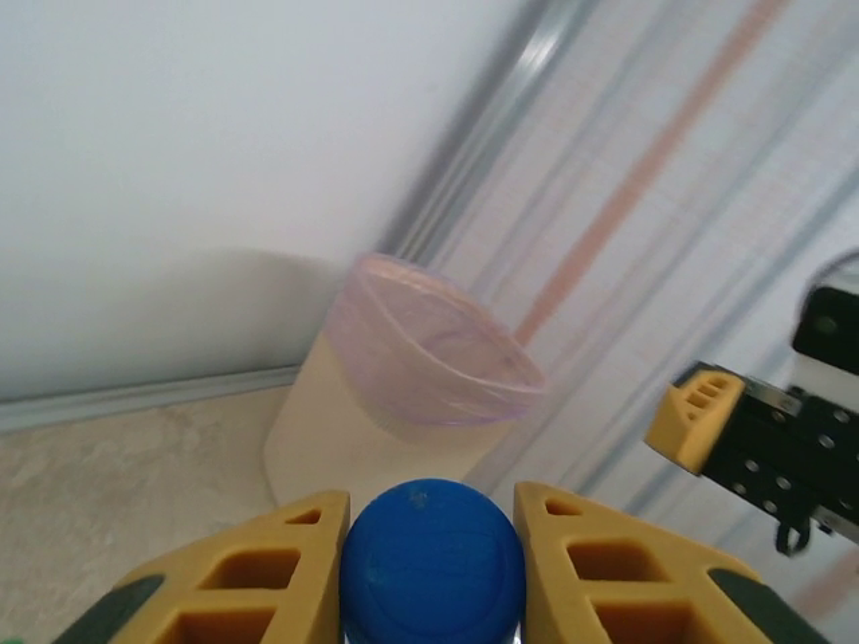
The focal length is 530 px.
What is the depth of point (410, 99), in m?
0.799
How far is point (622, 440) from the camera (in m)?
0.795
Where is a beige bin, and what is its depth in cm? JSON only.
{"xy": [412, 383], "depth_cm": 51.6}
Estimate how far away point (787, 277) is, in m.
0.695
